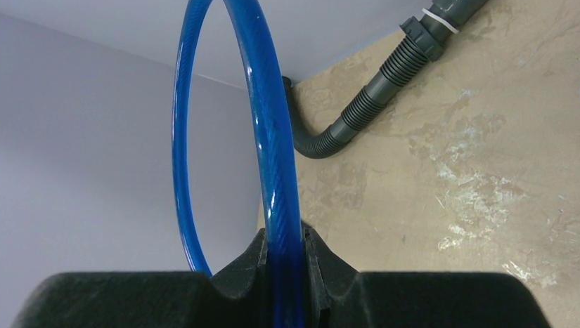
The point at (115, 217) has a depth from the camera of 68.7 cm.
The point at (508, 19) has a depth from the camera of 35.0 cm.
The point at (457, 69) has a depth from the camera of 39.5 cm.
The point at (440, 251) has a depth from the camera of 37.4 cm.
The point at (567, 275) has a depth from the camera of 26.8 cm.
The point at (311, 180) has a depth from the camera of 64.1 cm.
